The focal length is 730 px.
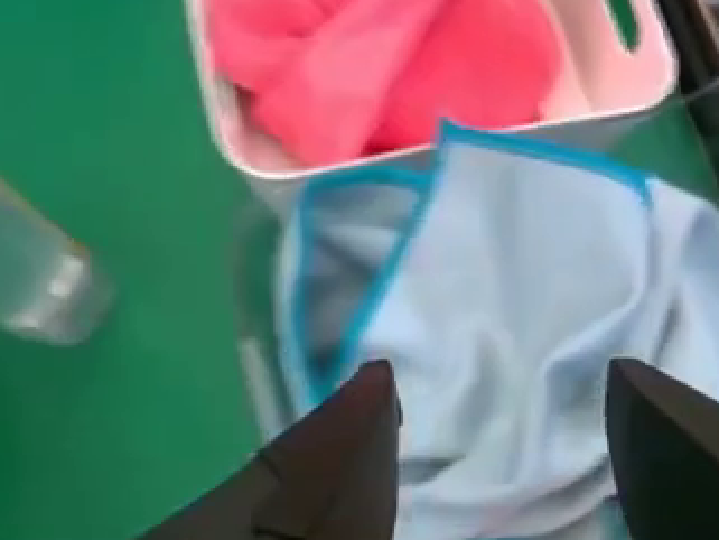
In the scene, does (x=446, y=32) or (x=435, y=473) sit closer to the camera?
(x=435, y=473)

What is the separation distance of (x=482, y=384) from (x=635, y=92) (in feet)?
0.583

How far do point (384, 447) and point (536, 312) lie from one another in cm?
16.7

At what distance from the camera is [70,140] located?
38.9 cm

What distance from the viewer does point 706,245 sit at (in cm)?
24.5

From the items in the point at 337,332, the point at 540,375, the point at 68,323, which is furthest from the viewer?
the point at 68,323

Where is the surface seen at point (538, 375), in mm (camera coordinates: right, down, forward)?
(53, 31, 209)

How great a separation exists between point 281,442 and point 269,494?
1.2cm

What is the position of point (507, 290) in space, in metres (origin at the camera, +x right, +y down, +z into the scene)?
(0.052, 0.007, 0.249)

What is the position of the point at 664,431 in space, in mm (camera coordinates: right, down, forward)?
(35, 18, 80)

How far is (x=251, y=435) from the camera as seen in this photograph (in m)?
0.345

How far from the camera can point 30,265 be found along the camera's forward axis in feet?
0.937

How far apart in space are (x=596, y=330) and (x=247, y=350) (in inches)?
7.53

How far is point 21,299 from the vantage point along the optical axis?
0.963 ft

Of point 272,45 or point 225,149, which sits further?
point 272,45

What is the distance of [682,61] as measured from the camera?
0.388 m

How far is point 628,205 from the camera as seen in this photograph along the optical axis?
227 millimetres

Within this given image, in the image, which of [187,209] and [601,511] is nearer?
[601,511]

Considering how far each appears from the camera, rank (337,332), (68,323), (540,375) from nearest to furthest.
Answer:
(540,375), (337,332), (68,323)

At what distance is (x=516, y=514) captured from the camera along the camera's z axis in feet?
0.702

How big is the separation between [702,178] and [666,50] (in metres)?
0.091

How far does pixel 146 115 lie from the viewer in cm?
39.3

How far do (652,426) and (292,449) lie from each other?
4.2 cm
